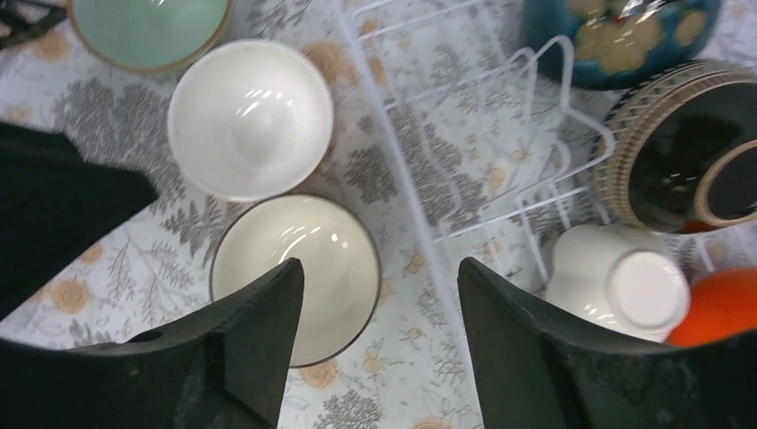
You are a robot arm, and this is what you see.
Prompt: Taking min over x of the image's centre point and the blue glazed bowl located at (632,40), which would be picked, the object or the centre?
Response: the centre

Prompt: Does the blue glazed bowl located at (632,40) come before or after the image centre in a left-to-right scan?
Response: after

